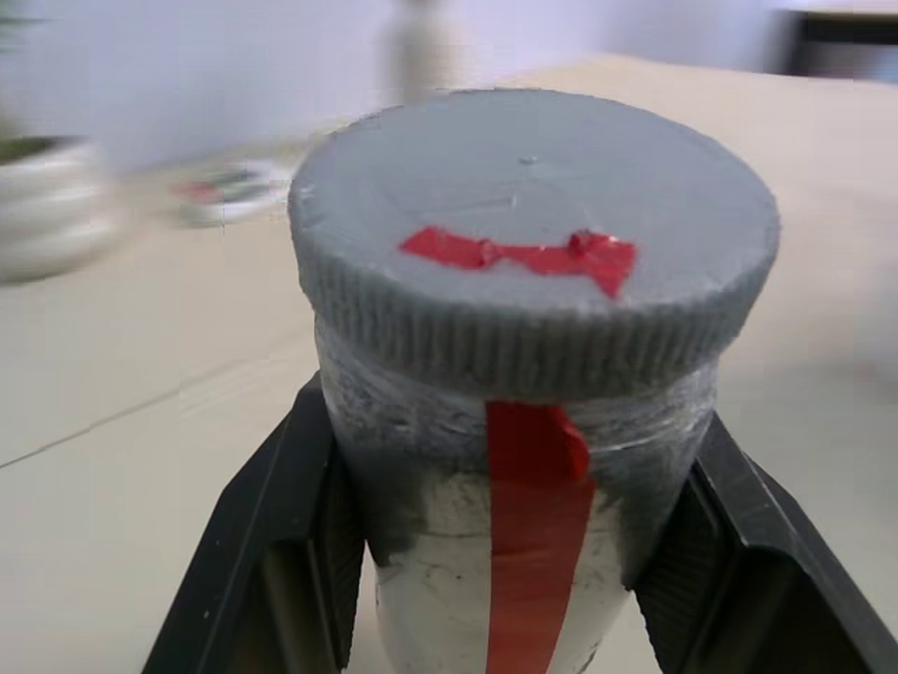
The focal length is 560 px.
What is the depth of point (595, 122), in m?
0.066
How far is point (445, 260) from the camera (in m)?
0.051
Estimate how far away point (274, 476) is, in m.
0.063
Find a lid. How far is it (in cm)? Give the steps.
Pixel: (533, 239)
Edges: (295, 245), (776, 245)
Size in pixels = 776 - 295 = 481 px
True size: about 4.8 cm
Distance = focal length * true size / size in pixels = 560 * 4.8 / 481 = 5.6 cm
